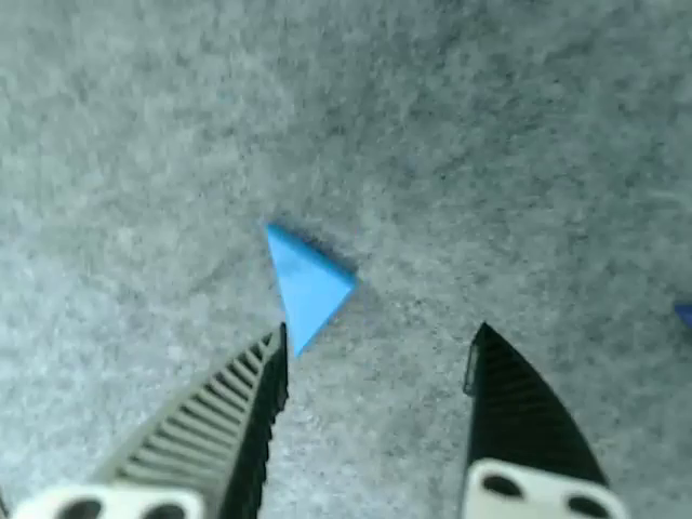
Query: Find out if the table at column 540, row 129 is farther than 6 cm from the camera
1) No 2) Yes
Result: 2
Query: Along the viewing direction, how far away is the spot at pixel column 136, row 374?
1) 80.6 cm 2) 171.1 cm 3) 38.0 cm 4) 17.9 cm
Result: 4
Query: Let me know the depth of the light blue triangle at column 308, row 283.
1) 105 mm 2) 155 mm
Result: 2
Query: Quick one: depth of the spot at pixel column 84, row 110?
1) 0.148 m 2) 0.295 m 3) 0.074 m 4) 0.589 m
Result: 1
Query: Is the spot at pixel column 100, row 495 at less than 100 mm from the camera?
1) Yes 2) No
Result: 1
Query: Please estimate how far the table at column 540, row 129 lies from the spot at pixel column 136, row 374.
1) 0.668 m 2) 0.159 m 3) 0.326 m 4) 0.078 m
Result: 2
